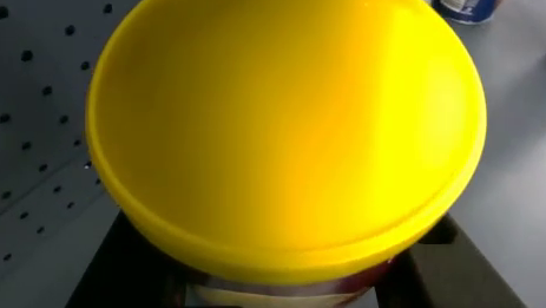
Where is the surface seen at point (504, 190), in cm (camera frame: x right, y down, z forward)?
(17.6, 2.8, 30.3)

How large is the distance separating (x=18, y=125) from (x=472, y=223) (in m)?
0.308

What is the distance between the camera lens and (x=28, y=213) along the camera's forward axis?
0.246m

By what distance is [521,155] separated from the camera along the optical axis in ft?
1.062

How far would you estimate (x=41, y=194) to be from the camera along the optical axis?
0.248m

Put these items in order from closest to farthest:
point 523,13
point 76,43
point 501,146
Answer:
1. point 76,43
2. point 501,146
3. point 523,13

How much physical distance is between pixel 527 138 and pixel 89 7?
1.149 ft

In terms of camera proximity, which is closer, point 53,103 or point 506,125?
point 53,103

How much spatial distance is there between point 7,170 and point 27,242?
0.202 ft

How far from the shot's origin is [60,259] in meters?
0.259

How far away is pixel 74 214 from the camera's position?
27.5 centimetres

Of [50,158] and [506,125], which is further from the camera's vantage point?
[506,125]

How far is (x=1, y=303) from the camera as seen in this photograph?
0.241m

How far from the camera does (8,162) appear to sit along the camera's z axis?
0.721 feet

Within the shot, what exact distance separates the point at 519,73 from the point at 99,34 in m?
0.378

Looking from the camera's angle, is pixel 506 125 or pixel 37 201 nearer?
pixel 37 201

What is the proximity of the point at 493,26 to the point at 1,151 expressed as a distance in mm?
472

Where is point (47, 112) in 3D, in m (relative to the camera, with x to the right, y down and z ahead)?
(-0.139, -0.025, 0.226)

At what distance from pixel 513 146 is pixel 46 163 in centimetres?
35.9

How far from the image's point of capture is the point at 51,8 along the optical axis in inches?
7.68

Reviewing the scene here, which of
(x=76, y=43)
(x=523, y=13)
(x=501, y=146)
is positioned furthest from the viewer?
(x=523, y=13)

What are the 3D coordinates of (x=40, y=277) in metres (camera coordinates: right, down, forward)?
(-0.159, 0.085, 0.251)

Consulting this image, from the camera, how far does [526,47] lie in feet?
1.331
